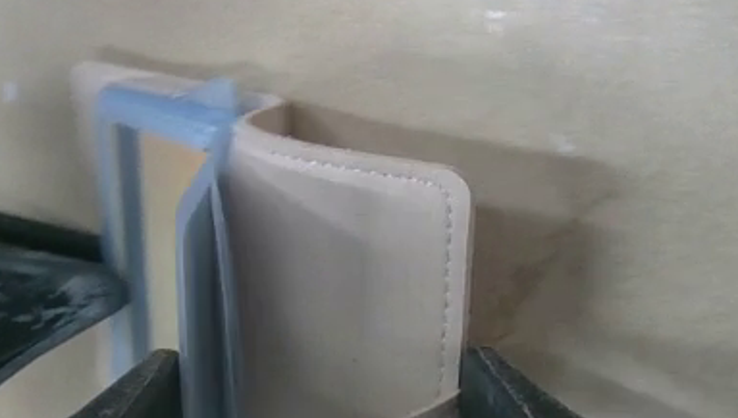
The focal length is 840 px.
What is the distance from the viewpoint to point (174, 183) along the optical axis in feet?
0.702

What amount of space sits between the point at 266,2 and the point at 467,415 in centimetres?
10.7

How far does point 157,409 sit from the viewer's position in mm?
116

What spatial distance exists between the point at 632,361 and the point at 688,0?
63 mm

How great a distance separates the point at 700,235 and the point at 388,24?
0.074m

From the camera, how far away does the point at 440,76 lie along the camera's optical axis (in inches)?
6.66

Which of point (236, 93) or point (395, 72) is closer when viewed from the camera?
point (395, 72)

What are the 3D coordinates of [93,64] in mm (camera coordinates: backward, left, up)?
(-238, 78, 41)

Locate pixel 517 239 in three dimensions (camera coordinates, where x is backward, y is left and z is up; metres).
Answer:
(-0.165, -0.029, -0.006)

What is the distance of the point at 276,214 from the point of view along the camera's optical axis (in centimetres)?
15.9

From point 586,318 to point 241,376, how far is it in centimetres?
7.0

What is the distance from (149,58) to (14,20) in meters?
0.066

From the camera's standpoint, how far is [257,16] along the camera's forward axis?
0.197 metres

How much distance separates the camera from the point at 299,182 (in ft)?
0.511

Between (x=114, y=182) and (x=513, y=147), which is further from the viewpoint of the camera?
(x=114, y=182)

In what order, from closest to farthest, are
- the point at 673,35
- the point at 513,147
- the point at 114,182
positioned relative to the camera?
the point at 673,35
the point at 513,147
the point at 114,182

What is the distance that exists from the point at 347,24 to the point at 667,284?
8.4 centimetres

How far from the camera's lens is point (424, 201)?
14.3cm

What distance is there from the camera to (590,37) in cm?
14.9

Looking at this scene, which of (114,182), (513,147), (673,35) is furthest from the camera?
(114,182)

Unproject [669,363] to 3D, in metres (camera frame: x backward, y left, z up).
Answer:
(-0.150, -0.054, -0.028)

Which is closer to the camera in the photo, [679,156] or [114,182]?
[679,156]

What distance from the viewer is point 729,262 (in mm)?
141
